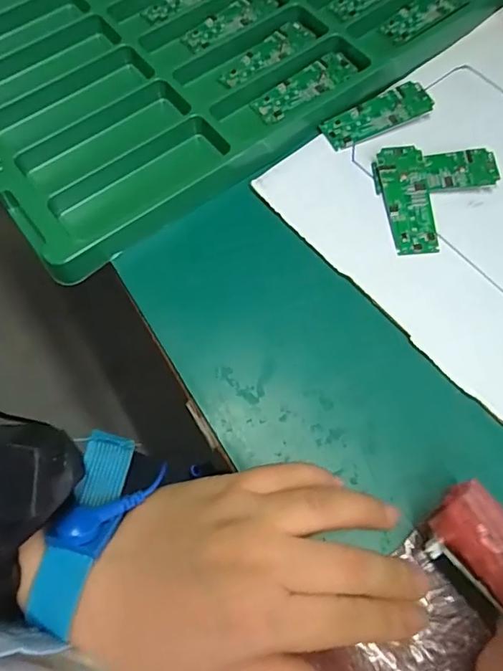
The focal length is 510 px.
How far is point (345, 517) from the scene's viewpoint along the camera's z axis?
0.716ft

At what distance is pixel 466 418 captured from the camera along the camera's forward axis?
265mm

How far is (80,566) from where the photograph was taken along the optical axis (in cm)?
20.0

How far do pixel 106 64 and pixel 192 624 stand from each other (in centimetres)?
34.6

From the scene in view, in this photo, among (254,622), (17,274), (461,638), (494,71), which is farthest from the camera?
(17,274)

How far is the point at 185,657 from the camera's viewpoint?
0.631ft

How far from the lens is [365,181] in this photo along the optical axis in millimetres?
318

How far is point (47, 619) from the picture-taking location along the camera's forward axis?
7.94 inches

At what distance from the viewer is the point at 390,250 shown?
0.976 feet

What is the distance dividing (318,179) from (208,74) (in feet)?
0.377

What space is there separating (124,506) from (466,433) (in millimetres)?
174

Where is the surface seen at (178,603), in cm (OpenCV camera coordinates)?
(-2.8, 10.3, 19.4)

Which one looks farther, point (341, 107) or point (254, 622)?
point (341, 107)

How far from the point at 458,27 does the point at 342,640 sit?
387 millimetres

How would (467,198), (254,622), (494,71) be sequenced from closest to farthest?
(254,622) < (467,198) < (494,71)

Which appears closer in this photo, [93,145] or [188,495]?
[188,495]

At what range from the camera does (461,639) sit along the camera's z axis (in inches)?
8.77

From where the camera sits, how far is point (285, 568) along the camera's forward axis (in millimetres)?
200

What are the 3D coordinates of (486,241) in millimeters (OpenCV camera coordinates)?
(139, -56, 299)

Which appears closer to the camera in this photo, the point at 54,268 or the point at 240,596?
the point at 240,596

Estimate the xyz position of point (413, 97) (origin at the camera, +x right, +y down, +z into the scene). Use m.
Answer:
(0.107, -0.157, 0.334)

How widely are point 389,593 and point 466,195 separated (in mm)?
228

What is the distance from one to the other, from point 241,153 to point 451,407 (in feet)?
0.624
